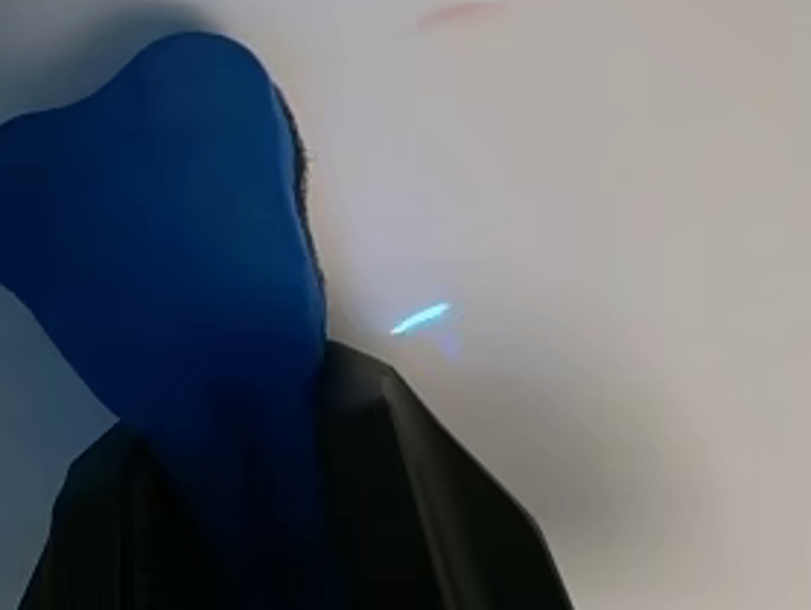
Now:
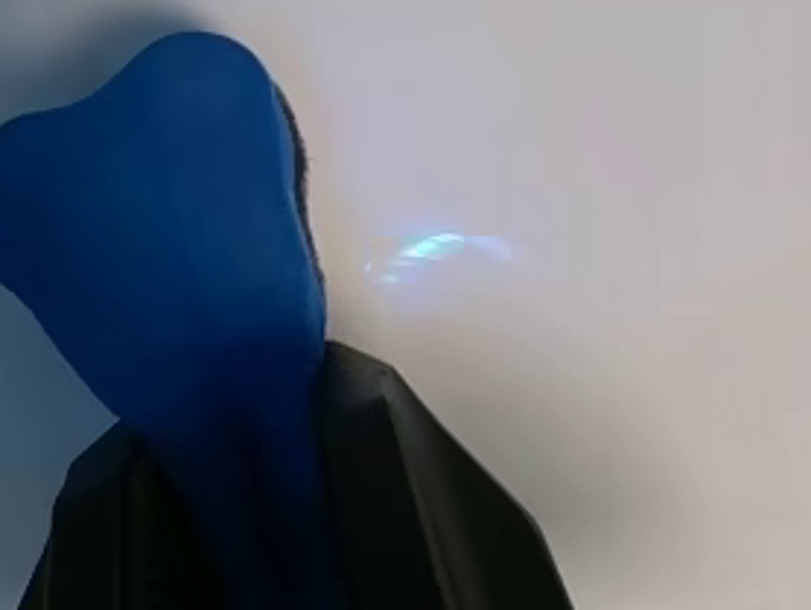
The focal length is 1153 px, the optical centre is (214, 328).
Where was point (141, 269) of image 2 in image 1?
moved
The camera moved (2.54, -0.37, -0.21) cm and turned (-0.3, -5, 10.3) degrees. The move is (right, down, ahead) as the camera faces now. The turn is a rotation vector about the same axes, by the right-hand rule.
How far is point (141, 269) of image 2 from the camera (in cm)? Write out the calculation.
Same point in image 1: it moved, so can't triangulate
Depth ≈ 11.8 cm
